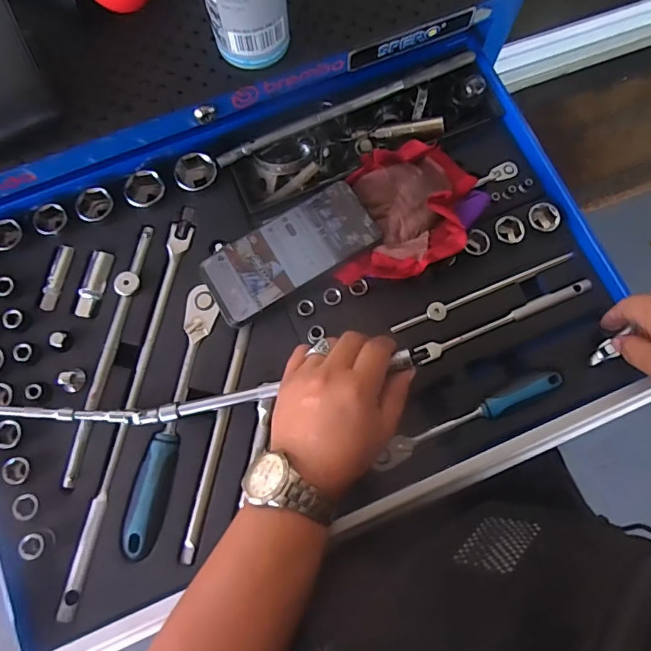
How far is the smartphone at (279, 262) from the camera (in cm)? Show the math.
Edges: (214, 296), (364, 208)
Real size across the view ≈ 16.5 cm
Apparent size = sqrt((364 - 214)^2 + (296 - 208)^2) = 174 px
Focal length ≈ 490 px
Depth = focal length * real size / apparent size = 490 * 16.5 / 174 = 46.5 cm
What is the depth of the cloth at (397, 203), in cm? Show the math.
Edges: (407, 141), (407, 278)
Real size across the view ≈ 13.0 cm
Apparent size = 278 - 141 = 137 px
Depth = focal length * real size / apparent size = 490 * 13.0 / 137 = 46.5 cm
